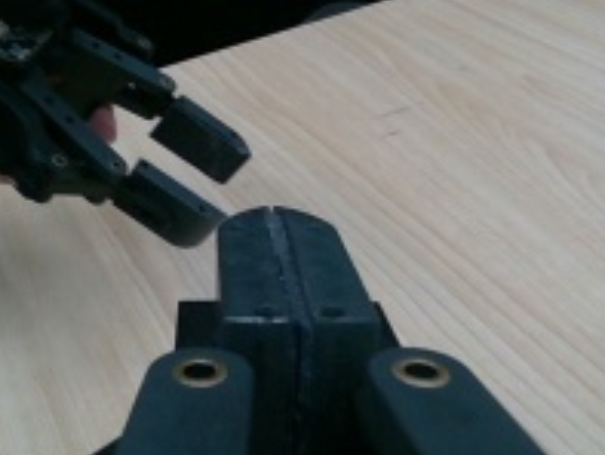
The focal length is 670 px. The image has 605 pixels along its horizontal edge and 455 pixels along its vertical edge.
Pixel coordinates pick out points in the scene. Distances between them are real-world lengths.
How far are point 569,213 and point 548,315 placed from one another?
2.99 inches

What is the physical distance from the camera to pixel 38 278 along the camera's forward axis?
0.330 meters

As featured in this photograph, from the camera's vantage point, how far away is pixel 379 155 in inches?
16.03

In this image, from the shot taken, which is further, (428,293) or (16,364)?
(428,293)

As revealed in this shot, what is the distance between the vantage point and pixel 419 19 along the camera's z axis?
0.549 m

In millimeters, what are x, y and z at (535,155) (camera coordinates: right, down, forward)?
(133, -42, 406)

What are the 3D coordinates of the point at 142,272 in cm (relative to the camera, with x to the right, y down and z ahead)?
(-8.2, 2.3, 33.4)

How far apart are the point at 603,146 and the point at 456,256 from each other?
13.5cm

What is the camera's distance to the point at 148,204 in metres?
0.246

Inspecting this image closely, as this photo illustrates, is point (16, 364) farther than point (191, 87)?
No

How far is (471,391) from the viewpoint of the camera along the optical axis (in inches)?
2.76

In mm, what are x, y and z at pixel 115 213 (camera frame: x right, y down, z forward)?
(-106, -8, 369)

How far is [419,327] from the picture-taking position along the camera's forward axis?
1.008 feet

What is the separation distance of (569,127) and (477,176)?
80 mm

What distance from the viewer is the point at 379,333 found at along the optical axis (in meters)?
0.078

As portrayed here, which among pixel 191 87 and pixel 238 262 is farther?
pixel 191 87

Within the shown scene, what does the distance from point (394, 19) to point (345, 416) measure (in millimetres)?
513

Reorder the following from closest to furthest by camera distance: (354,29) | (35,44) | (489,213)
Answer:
1. (35,44)
2. (489,213)
3. (354,29)

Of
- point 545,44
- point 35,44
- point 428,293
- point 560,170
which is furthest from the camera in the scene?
point 545,44

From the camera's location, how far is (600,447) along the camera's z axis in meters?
0.264

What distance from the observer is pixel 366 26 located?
543 mm

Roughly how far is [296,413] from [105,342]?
0.240 metres

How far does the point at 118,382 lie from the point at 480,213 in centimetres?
20.6
